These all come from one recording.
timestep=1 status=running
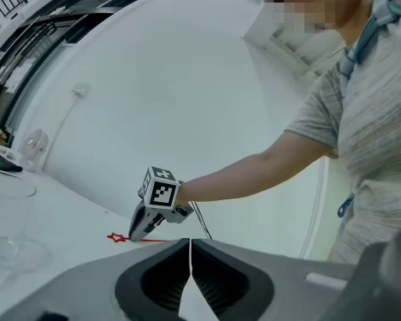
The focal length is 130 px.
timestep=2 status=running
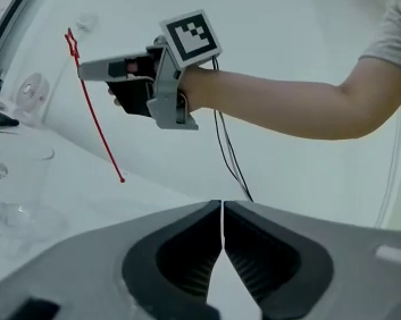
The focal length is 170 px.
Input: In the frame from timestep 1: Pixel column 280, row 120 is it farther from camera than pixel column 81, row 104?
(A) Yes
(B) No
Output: (A)
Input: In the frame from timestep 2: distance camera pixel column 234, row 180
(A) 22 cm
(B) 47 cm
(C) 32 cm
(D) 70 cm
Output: (D)
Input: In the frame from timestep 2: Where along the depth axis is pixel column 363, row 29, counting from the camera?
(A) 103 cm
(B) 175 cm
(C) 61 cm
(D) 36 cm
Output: (C)
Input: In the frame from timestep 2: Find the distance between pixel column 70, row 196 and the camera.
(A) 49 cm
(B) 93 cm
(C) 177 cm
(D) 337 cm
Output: (A)
